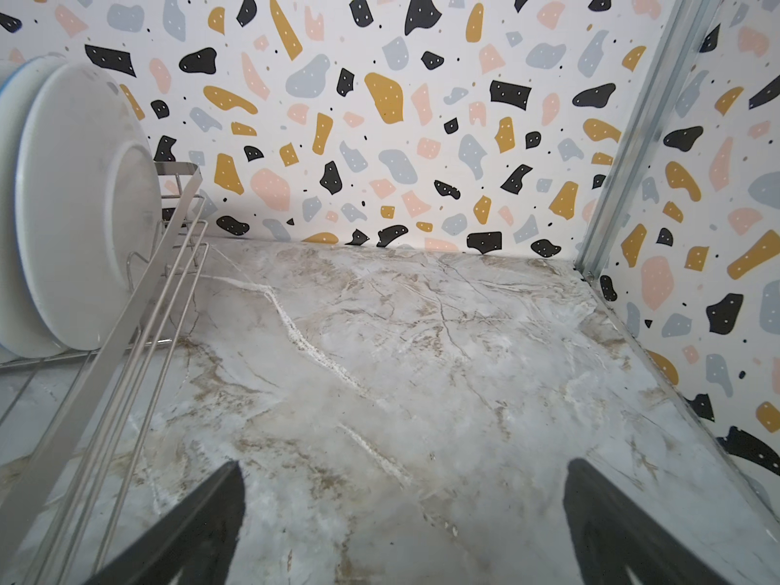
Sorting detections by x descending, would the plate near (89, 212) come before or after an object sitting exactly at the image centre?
after

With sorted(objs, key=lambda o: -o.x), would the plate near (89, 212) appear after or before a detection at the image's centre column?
after

